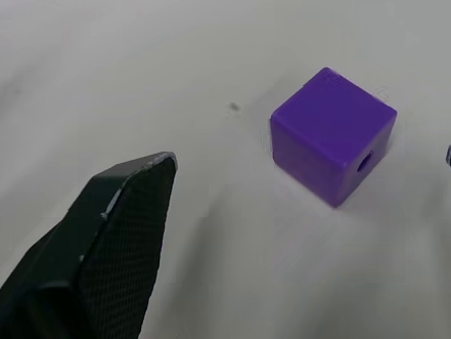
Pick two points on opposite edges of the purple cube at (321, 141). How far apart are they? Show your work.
Real size ≈ 3.8 cm
Endpoints: (294, 178), (362, 89)
Size in pixels = √((362 − 294)² + (178 − 89)²) = 112 px
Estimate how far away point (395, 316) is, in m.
0.108
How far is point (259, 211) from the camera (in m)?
0.135
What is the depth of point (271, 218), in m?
0.133
